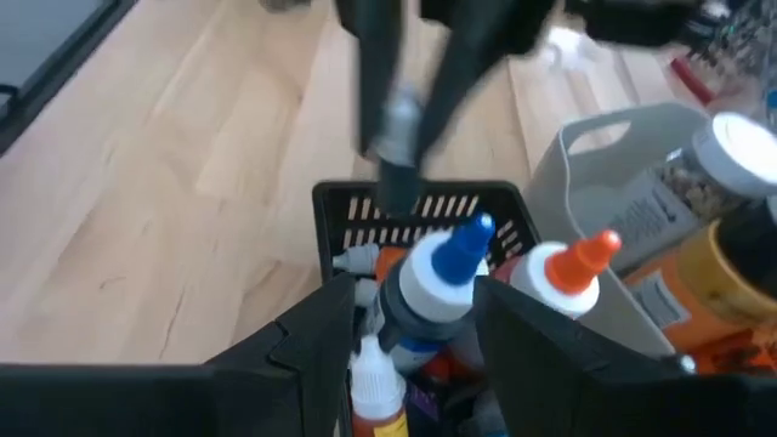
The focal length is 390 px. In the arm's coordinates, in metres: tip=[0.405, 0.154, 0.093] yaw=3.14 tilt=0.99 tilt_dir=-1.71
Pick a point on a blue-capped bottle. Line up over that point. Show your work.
Blue-capped bottle: at (440, 273)
Spot straight below the gripper: (399, 325)
Offset right in the picture ≈ 0.009 m
Offset up in the picture ≈ 0.010 m
Picture right, in the arm's axes = (cos(yaw), sin(yaw)) = (cos(3.14), sin(3.14)) = (-1.000, 0.002)
Picture up, in the arm's axes = (-sin(yaw), cos(yaw)) = (-0.002, -1.000)
Move = offset right × picture right + offset up × picture up = 0.009 × (-1.000, 0.002) + 0.010 × (-0.002, -1.000) = (-0.009, -0.010) m
Target = tip + move = (0.405, 0.154) + (-0.009, -0.010) = (0.396, 0.144) m
Distance to move = √((-0.009)² + (-0.010)²) = 0.013 m
Lined up to begin with (within 0.02 m)? 0.013 < 0.02, so yes
